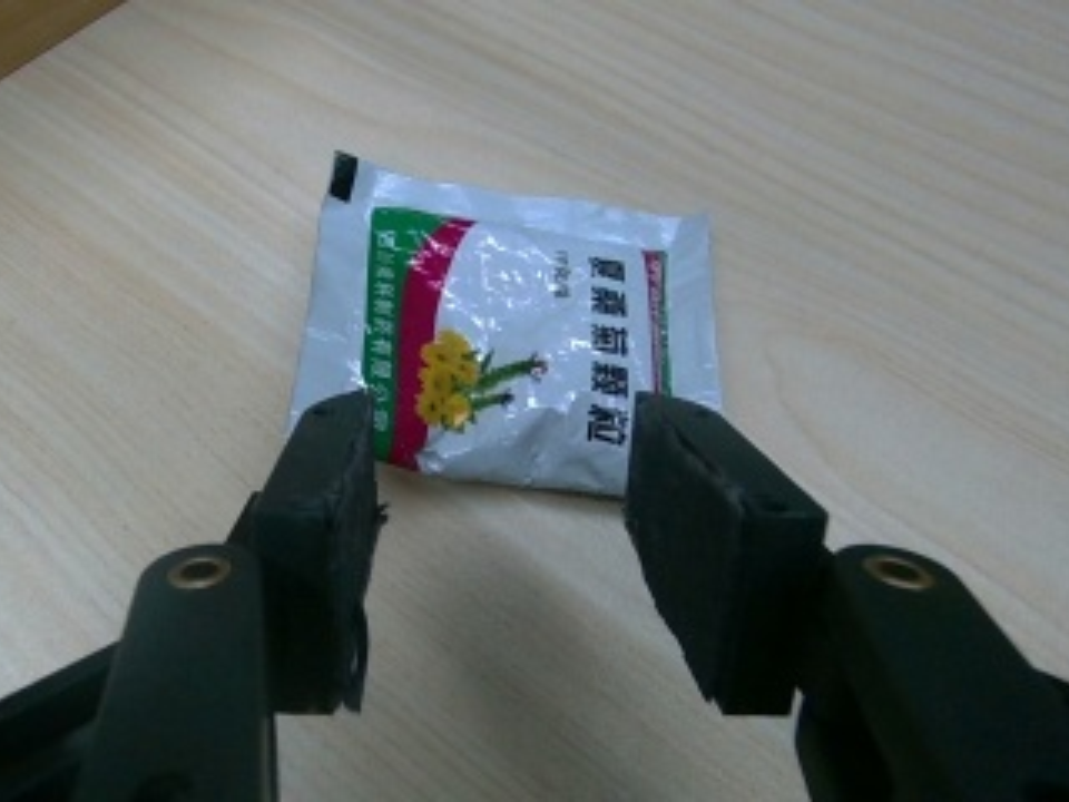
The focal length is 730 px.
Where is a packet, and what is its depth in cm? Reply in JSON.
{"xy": [506, 309], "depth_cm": 13.8}
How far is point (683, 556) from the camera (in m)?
0.081
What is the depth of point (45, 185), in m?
0.168
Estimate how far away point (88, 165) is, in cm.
17.1
